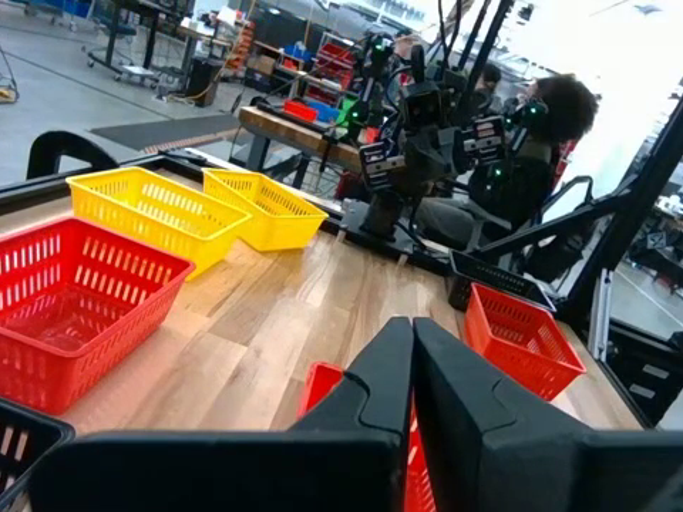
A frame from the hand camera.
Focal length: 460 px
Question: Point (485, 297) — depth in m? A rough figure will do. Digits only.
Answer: 0.60

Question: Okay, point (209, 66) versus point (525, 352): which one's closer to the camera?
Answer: point (525, 352)

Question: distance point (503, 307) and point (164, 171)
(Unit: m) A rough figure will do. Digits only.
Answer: 0.56

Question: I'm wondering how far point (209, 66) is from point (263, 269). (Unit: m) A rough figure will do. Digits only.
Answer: 4.94

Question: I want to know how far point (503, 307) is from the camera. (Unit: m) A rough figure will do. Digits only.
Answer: 0.60

